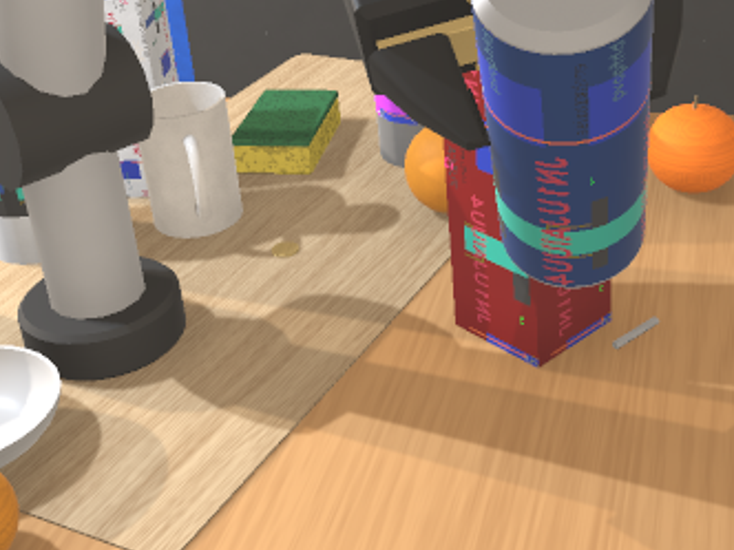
1. Which lies at the greater depth: the spot at (536, 127) or the sponge at pixel (286, 131)? Reply in plain English.
the sponge at pixel (286, 131)
2. Which lies at the greater depth: the spot at (310, 237) or the can at pixel (567, 96)? Reply in plain English.
the spot at (310, 237)
3. Which lies at the greater depth: the spot at (197, 228) or the spot at (80, 332)? Reply in plain English.
the spot at (197, 228)
4. Measure how far the spot at (536, 127) and the sponge at pixel (286, 131) are from each other. Reply in plain English.
Estimated: 26 inches.
